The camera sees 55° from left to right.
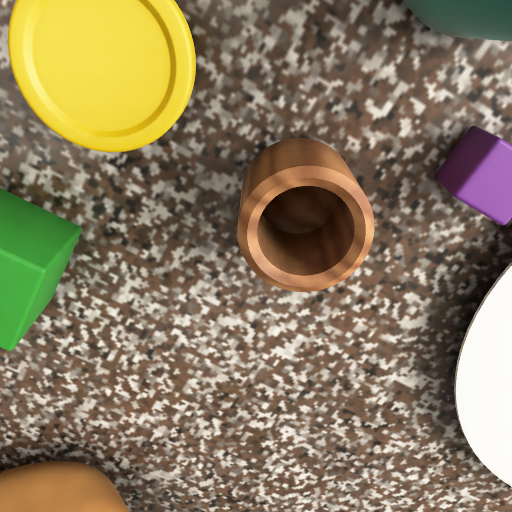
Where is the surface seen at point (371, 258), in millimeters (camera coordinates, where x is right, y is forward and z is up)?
(62, 261, -1)

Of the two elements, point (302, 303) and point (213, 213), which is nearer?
point (213, 213)

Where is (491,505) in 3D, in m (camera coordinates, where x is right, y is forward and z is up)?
(0.166, 0.343, -0.175)

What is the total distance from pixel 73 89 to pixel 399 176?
6.13 inches

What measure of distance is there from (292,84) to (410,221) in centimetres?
9.2

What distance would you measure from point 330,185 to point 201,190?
7.9cm

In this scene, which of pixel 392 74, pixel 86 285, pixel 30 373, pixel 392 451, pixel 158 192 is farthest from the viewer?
pixel 392 451

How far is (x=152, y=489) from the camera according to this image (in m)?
0.339

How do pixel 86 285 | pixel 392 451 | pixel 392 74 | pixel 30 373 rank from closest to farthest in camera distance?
pixel 392 74, pixel 86 285, pixel 30 373, pixel 392 451

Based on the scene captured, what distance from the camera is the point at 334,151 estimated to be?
0.231 metres

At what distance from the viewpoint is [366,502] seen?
1.125 ft

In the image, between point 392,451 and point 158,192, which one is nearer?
point 158,192

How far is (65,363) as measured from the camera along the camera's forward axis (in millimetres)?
292

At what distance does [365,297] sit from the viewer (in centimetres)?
27.1

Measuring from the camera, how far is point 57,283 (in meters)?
0.262

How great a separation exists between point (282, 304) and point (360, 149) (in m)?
0.094

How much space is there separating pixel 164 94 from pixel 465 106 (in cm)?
14.6

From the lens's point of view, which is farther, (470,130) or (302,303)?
(302,303)

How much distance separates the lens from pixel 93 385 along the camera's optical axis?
299 millimetres

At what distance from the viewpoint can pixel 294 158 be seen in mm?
200

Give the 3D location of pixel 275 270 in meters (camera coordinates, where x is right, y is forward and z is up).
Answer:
(0.008, 0.207, -0.006)

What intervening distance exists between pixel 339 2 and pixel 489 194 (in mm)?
105

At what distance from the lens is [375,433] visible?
1.033 feet
